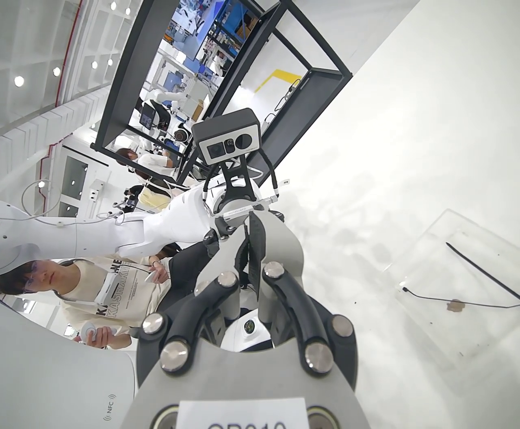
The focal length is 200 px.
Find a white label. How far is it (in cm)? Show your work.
Pixel: (287, 413)
Edge pixels: (178, 413), (306, 413)
Size in pixels = 306 - 178 = 128 px
Real size ~ 3.3 cm
Depth = focal length * real size / size in pixels = 200 * 3.3 / 128 = 5.2 cm
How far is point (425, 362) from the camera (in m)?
0.169
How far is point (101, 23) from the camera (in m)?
2.973
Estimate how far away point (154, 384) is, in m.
0.052
